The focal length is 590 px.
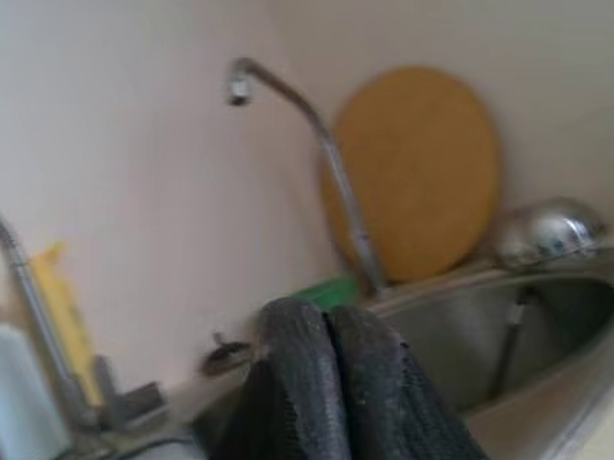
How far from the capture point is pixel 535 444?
10.04 inches

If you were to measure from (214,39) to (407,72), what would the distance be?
27.7 centimetres

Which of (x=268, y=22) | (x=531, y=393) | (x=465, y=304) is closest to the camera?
(x=531, y=393)

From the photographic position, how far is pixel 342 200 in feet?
2.699

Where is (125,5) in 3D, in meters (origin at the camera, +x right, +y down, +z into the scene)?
(-0.245, -0.303, 0.799)

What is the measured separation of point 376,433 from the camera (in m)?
0.063

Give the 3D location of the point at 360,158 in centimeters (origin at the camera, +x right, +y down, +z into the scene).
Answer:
(7.6, -10.1, 85.0)

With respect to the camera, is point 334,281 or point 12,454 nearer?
point 12,454

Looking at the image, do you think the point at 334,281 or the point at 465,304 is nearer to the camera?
the point at 465,304

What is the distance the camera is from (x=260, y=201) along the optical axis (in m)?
0.826

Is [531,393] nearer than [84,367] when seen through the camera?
Yes

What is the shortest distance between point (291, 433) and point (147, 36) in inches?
32.23

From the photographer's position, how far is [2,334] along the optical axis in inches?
20.29

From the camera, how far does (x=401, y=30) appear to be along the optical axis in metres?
0.823

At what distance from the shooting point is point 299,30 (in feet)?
3.013

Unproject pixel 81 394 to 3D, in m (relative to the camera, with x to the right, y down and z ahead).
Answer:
(-0.196, 0.143, 0.496)

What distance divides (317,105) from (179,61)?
225mm

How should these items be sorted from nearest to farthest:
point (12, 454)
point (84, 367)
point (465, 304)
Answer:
point (12, 454) → point (84, 367) → point (465, 304)

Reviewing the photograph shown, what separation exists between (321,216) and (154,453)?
1.655ft

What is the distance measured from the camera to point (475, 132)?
0.766m

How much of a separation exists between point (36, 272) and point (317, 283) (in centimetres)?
39.6

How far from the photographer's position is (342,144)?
2.849ft

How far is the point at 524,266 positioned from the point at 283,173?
1.215 ft
